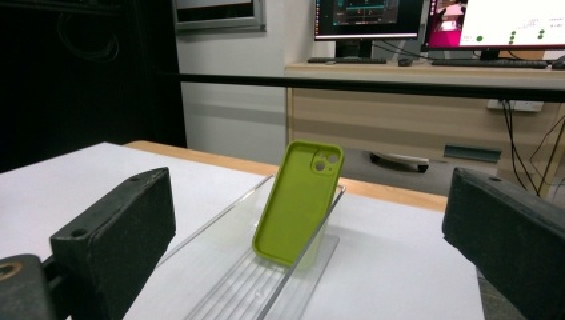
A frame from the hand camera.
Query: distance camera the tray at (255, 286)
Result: 0.292 meters
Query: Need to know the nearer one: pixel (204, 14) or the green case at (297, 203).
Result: The green case at (297, 203)
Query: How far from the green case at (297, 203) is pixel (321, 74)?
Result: 1.187 meters
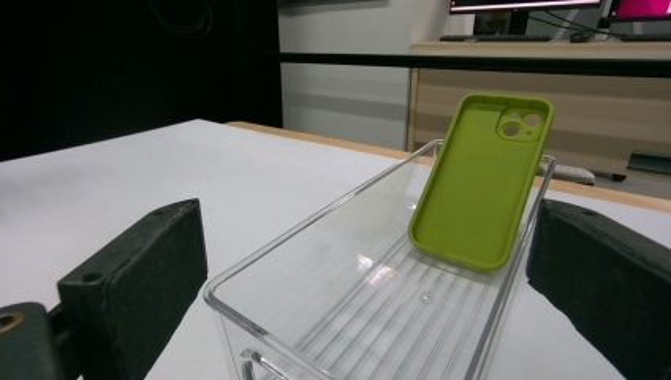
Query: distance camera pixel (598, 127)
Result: 1.165 meters
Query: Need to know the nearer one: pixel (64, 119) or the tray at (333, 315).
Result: The tray at (333, 315)
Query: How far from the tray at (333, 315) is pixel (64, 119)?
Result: 1.358 meters
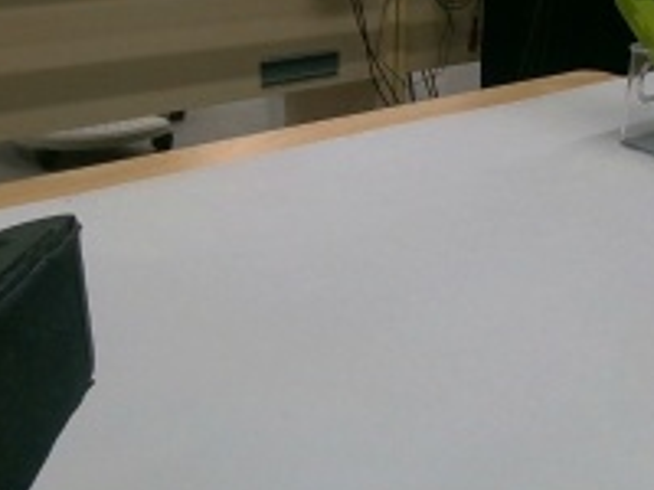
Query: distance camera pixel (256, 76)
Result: 1.619 meters
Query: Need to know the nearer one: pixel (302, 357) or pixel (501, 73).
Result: Pixel (302, 357)
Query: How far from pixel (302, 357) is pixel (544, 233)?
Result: 0.168 meters
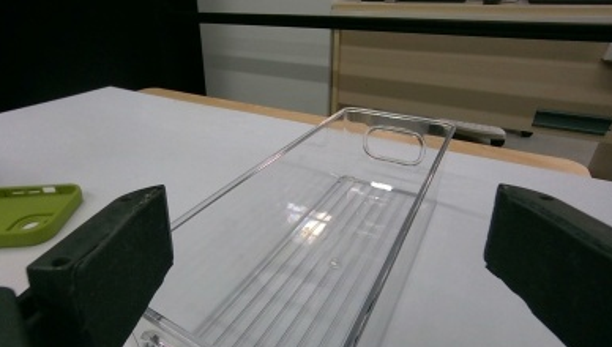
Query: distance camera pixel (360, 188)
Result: 0.330 meters
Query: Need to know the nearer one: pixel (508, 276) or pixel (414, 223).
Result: Pixel (508, 276)
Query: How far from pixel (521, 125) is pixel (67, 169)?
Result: 1.412 meters
